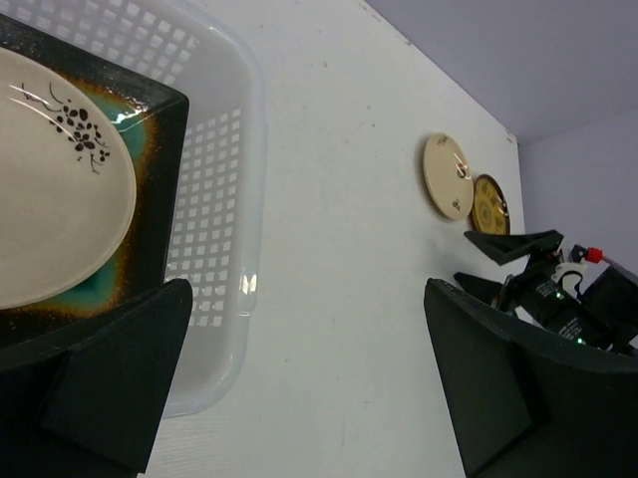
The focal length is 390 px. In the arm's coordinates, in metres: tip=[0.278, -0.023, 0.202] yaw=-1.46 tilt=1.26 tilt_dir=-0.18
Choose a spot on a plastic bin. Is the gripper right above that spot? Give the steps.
Plastic bin: at (164, 40)
Where the gripper would land: (133, 317)
Error right in the image: about -0.028 m (measured parallel to the ground, though from here the point appears right of the landing spot)
Error up in the image: about 0.182 m
Image right, in the arm's axes = (cos(yaw), sin(yaw)) = (cos(-1.46), sin(-1.46)) = (0.111, -0.994)
Image up, in the arm's axes = (-sin(yaw), cos(yaw)) = (0.994, 0.111)
Move = error right * image right + error up * image up = -0.028 * (0.111, -0.994) + 0.182 * (0.994, 0.111) = (0.178, 0.048) m
Target = tip + move = (0.278, -0.023) + (0.178, 0.048) = (0.456, 0.025) m
Distance to move = sqrt(0.178^2 + 0.048^2) = 0.184 m
Lined up (within 0.02 m)? 0.184 >= 0.02, so no
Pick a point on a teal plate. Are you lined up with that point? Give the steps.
Teal plate: at (147, 110)
Where the gripper would land: (133, 317)
Error right in the image: about -0.023 m (measured parallel to the ground, though from here the point appears right of the landing spot)
Error up in the image: about 0.149 m
Image right, in the arm's axes = (cos(yaw), sin(yaw)) = (cos(-1.46), sin(-1.46)) = (0.111, -0.994)
Image up, in the arm's axes = (-sin(yaw), cos(yaw)) = (0.994, 0.111)
Move = error right * image right + error up * image up = -0.023 * (0.111, -0.994) + 0.149 * (0.994, 0.111) = (0.146, 0.039) m
Target = tip + move = (0.278, -0.023) + (0.146, 0.039) = (0.424, 0.016) m
Distance to move = sqrt(0.146^2 + 0.039^2) = 0.151 m
Lined up (within 0.02 m)? 0.151 >= 0.02, so no
